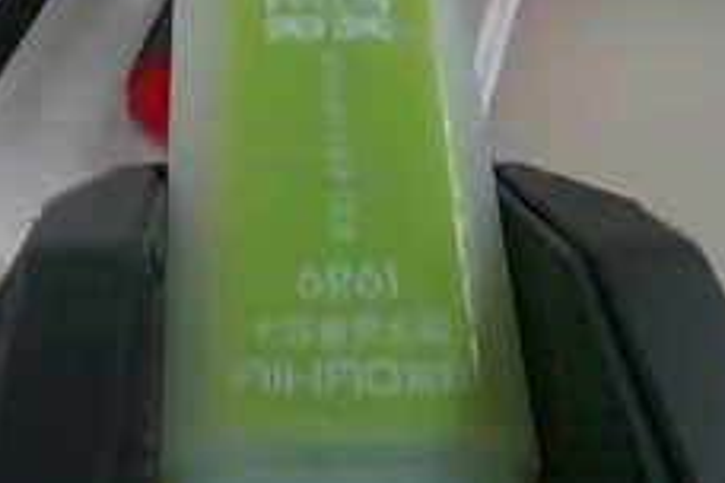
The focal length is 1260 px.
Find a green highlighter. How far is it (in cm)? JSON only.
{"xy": [348, 462], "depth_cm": 7.8}
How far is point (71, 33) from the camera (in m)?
0.225
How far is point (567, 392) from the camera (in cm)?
7.4
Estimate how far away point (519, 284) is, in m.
0.084
